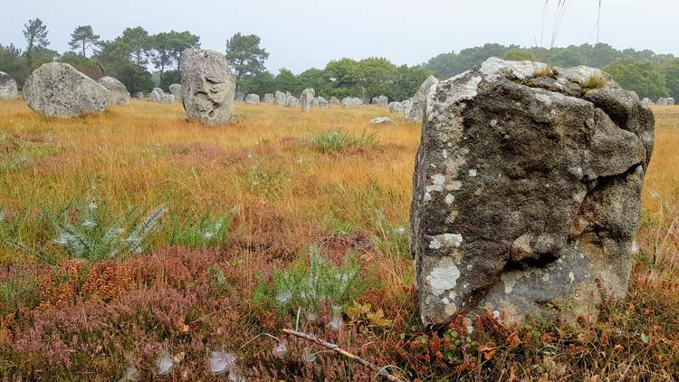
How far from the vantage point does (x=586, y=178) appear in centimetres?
238

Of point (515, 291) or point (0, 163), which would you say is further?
point (0, 163)

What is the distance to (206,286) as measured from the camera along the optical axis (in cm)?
286

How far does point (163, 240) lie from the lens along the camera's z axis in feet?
12.4

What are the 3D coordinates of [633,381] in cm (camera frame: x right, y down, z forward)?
(134, 87, 198)

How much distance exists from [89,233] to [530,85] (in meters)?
3.33

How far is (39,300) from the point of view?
2.70 meters

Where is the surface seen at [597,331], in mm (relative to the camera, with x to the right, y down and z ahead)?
(1397, 764, 2359)

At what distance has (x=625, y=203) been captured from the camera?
2520 millimetres

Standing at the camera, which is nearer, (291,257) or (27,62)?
(291,257)

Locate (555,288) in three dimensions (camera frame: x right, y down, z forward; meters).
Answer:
(1.20, 0.54, 2.41)

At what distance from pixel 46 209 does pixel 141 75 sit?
55.6m

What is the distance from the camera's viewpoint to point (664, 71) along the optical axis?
76.3m

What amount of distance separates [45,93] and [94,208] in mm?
13606

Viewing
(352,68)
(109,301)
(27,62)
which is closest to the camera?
(109,301)

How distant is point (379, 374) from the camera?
197cm

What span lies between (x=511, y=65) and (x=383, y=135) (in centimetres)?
1006

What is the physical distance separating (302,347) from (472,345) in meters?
0.85

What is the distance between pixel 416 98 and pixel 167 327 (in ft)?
60.4

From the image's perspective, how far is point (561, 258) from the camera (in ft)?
8.07

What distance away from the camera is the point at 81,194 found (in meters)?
5.05

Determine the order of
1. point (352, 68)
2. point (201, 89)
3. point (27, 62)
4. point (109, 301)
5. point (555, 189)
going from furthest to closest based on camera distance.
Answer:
point (352, 68), point (27, 62), point (201, 89), point (109, 301), point (555, 189)

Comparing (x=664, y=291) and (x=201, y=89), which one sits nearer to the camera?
(x=664, y=291)
